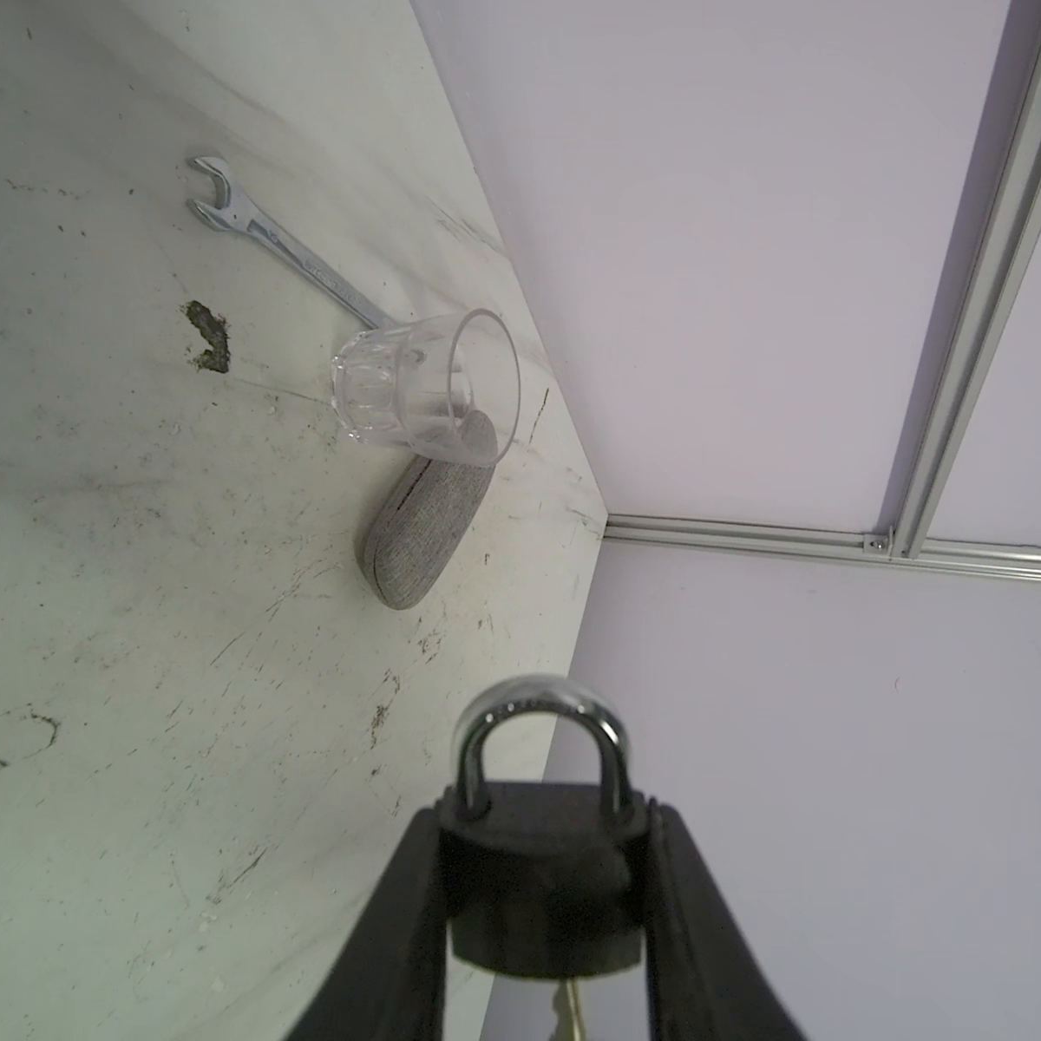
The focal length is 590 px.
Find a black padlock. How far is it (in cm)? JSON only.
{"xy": [542, 847], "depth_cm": 8.5}
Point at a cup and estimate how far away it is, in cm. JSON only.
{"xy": [427, 381], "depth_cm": 30.9}
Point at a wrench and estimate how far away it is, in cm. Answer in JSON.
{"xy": [236, 214], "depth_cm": 28.0}
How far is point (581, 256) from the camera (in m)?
0.539
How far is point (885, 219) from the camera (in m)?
0.440
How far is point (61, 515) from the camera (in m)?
0.226
